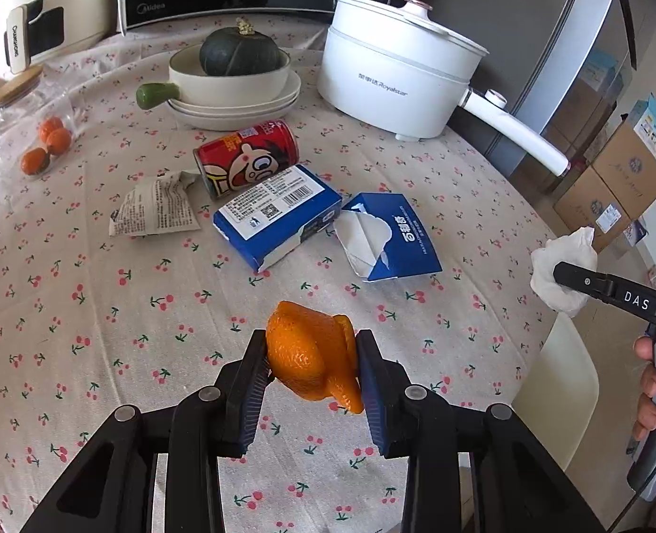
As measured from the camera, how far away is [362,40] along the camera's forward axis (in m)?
0.274

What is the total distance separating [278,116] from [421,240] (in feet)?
0.718

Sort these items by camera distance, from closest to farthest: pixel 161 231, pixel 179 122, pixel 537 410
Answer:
pixel 161 231 → pixel 537 410 → pixel 179 122

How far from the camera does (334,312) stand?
21.2cm

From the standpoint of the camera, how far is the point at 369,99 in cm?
32.8

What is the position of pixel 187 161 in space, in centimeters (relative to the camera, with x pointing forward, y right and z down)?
(26.6, -14.8, -11.2)

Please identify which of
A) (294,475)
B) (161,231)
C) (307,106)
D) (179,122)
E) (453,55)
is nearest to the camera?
(294,475)

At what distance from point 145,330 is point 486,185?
0.447m

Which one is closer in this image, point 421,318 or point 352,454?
point 352,454

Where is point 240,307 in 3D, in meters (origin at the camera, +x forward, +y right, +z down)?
(0.200, -0.063, 0.030)

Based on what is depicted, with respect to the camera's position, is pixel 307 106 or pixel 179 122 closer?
pixel 179 122

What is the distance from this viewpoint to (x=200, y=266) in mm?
208

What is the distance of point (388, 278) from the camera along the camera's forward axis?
8.34 inches

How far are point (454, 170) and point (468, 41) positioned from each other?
186 millimetres

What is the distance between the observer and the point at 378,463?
15.8cm

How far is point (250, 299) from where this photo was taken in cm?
20.6

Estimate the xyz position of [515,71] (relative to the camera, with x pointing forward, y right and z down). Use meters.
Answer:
(0.372, 0.364, -0.369)

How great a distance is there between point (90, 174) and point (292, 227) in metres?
0.244

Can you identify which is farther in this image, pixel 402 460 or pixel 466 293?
pixel 466 293

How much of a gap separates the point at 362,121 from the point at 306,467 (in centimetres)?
41.1

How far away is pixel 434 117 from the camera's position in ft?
1.154

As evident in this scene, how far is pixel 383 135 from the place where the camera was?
0.376 meters

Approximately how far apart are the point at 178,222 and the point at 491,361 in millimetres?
289
